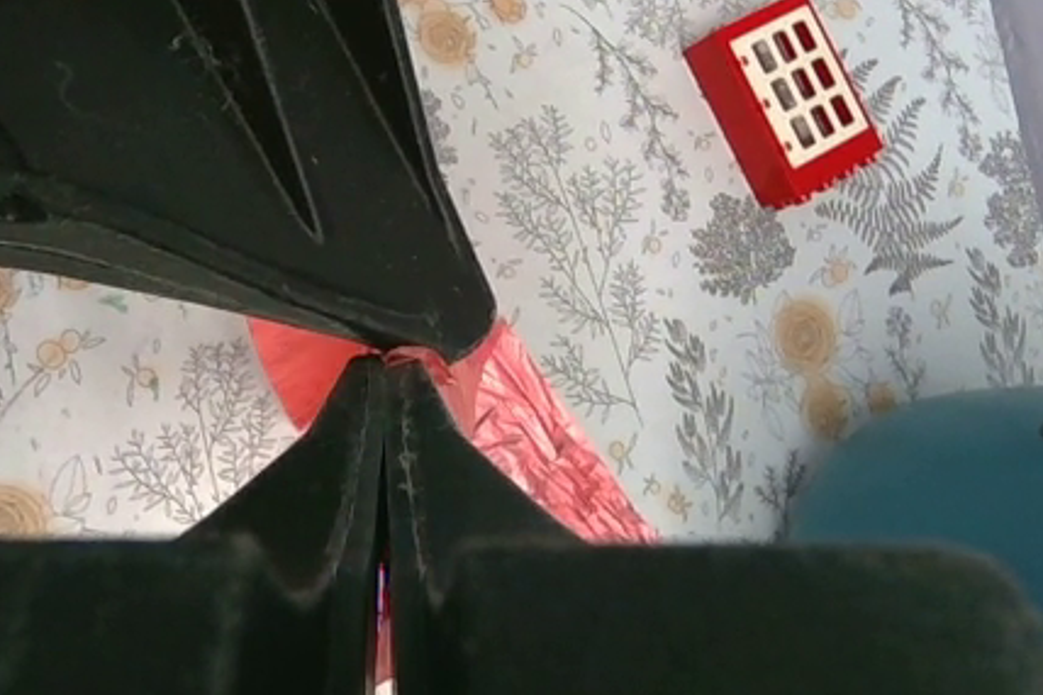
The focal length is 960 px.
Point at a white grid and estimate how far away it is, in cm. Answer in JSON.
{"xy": [793, 69], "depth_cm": 49.7}
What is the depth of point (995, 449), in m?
0.38
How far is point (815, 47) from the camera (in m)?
0.50
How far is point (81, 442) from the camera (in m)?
0.42
